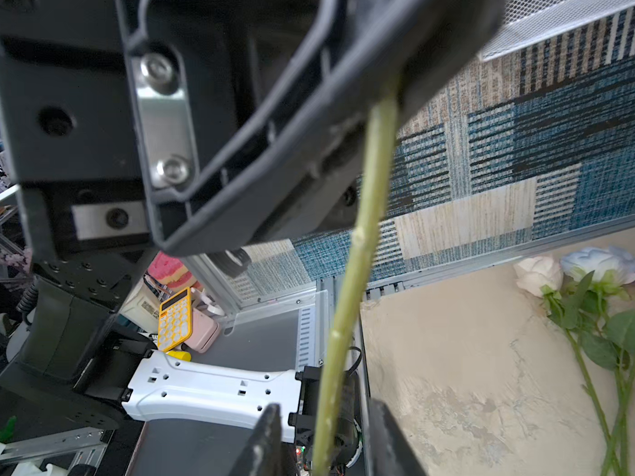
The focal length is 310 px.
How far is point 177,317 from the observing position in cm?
70.5

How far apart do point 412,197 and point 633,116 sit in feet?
1.139

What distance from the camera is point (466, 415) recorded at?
1.317ft

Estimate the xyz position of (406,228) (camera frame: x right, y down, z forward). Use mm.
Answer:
(178, -17, 606)

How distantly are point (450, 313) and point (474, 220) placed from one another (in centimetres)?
18.7

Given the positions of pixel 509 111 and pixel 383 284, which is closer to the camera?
pixel 509 111

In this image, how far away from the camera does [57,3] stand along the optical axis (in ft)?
0.243

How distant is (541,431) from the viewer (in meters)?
0.359

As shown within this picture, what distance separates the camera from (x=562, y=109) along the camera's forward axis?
0.465m

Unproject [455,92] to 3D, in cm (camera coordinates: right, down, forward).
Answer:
(20.6, -20.2, 45.7)

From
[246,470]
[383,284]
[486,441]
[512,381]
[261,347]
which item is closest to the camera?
[246,470]

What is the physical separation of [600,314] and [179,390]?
0.555 meters

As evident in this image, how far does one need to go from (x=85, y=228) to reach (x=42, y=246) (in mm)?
10

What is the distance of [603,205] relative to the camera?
1.844 feet

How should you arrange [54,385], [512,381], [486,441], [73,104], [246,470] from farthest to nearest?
[512,381] > [486,441] > [54,385] > [73,104] > [246,470]

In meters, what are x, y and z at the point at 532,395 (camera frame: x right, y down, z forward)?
(0.282, 0.194, 0.388)

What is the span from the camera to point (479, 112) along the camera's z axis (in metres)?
0.473

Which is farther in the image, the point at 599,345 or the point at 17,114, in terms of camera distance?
the point at 599,345

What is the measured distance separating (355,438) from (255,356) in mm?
276

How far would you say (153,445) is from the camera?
1.795 feet

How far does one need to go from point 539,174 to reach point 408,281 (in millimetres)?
290

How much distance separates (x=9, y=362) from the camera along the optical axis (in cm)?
29.0
